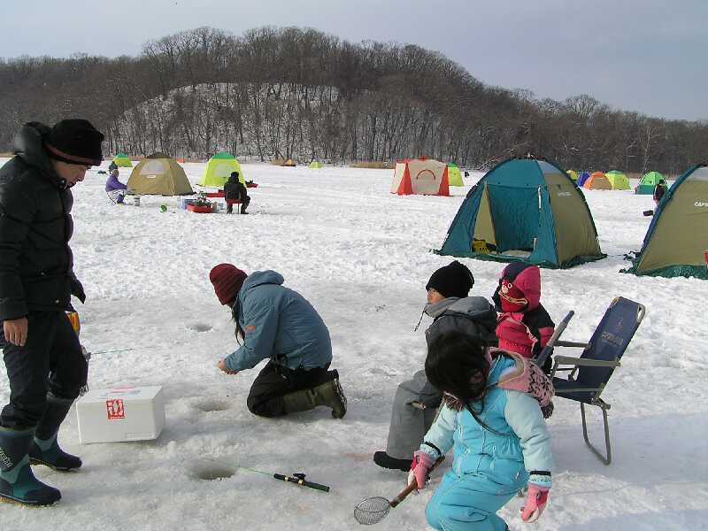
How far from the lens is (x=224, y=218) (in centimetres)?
1476

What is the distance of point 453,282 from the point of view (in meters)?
3.54

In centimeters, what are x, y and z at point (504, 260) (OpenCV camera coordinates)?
(273, -9, 1014)

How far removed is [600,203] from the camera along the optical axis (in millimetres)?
22125

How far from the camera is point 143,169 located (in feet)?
66.4

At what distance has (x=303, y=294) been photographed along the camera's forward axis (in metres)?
7.54

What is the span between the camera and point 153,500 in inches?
117

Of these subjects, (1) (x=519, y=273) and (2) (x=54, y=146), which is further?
(1) (x=519, y=273)

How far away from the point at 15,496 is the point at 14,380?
2.04ft

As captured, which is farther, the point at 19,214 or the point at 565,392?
the point at 565,392

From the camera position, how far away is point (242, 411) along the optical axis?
4.06 meters

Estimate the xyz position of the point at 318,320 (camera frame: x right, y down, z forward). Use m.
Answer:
(-0.26, 0.40, 4.04)

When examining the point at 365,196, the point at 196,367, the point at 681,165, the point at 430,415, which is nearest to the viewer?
the point at 430,415

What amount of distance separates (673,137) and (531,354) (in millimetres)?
89382

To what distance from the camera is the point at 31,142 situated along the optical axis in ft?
8.81

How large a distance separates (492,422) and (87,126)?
2.44 meters

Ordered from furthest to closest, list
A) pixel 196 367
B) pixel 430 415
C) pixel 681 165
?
pixel 681 165 → pixel 196 367 → pixel 430 415

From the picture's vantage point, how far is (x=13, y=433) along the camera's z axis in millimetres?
2805

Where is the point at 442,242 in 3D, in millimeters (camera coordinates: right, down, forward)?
(1882, -501, 11891)

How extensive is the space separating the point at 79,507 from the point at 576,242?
9376 mm

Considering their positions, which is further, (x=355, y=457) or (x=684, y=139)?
(x=684, y=139)

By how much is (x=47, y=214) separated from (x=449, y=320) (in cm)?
214

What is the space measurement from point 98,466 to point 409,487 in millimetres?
1943
